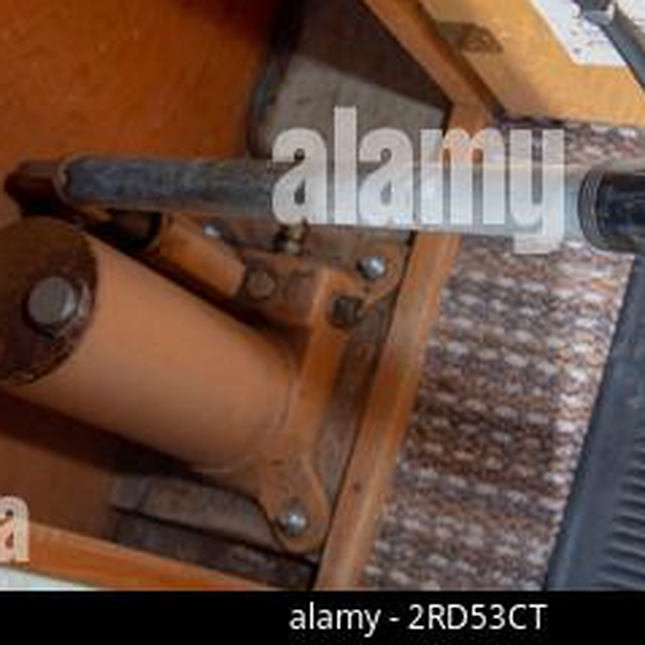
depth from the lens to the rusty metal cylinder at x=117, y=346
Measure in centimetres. Close to 73 centimetres.
